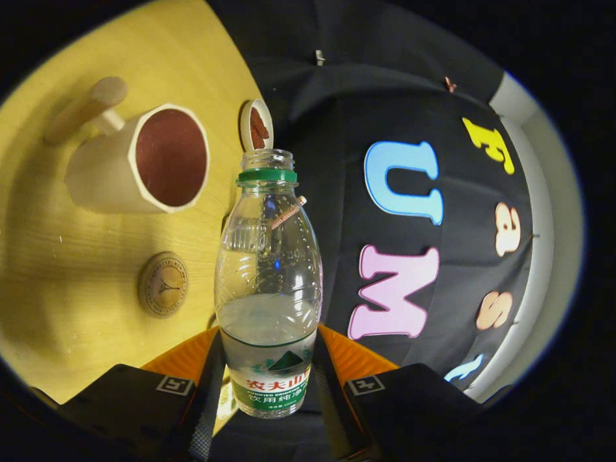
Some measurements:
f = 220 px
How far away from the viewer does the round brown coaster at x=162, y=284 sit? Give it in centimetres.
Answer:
21.3
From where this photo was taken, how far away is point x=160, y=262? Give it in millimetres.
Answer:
215
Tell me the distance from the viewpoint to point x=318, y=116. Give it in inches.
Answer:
28.8
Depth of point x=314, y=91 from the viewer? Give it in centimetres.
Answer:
73.6
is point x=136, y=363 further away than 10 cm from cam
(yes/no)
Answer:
yes
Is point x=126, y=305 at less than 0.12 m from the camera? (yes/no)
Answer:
no
